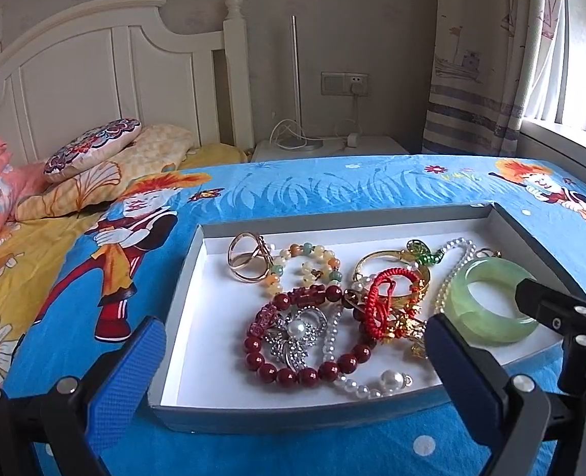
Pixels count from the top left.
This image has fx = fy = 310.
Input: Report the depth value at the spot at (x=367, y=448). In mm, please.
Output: 131 mm
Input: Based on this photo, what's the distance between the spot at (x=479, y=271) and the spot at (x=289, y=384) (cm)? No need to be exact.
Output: 17 cm
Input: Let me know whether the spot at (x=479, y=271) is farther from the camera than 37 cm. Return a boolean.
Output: False
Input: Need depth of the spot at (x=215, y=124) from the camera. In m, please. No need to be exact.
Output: 1.08 m
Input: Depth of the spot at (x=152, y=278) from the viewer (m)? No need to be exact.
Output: 0.25 m
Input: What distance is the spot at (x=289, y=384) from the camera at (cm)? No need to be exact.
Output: 16 cm
